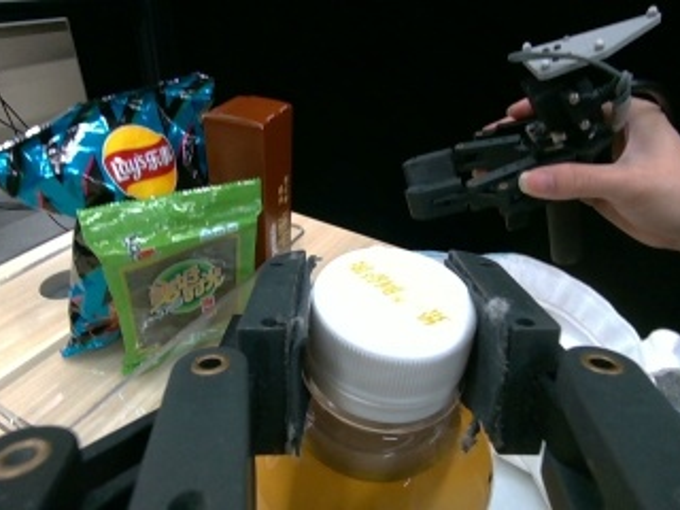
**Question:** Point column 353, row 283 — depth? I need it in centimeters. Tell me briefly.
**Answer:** The depth at point column 353, row 283 is 7.9 centimetres.

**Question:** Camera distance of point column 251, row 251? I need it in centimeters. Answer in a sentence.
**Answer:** In camera coordinates, point column 251, row 251 has a depth of 35.3 centimetres.

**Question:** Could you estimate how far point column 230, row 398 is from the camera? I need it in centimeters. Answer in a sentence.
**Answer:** The camera sees point column 230, row 398 at a depth of 6.2 centimetres.

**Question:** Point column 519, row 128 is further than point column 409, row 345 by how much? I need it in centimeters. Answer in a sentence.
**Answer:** Compared with point column 409, row 345, point column 519, row 128 is farther from the lens by 26.7 centimetres.

